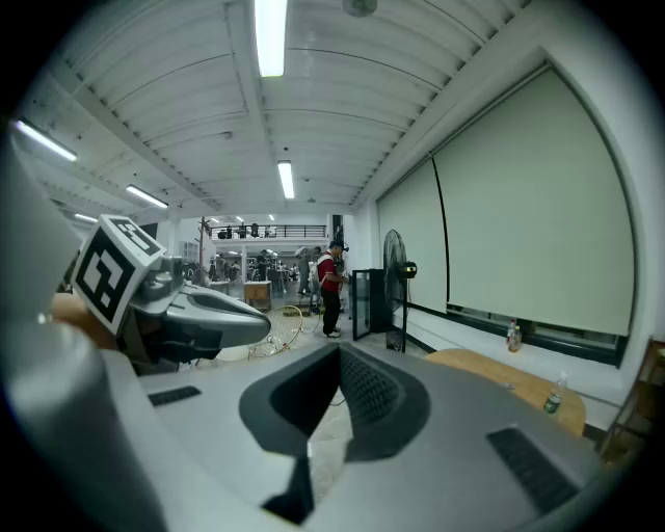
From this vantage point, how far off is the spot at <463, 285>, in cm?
About 142.4 centimetres from the camera.
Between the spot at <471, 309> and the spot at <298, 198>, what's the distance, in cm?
409.4 centimetres or so.
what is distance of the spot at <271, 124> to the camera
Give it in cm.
Somewhere near 152.5 centimetres.
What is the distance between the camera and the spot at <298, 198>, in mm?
About 3836 millimetres.
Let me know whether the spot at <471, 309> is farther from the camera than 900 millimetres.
yes
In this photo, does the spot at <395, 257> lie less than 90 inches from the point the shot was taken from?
yes
